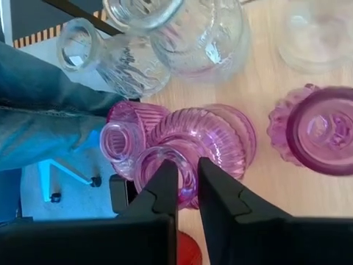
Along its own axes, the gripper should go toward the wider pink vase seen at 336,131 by 0.07 meters to the right and 0.02 meters up.
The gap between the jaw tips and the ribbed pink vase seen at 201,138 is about 0.02 meters.
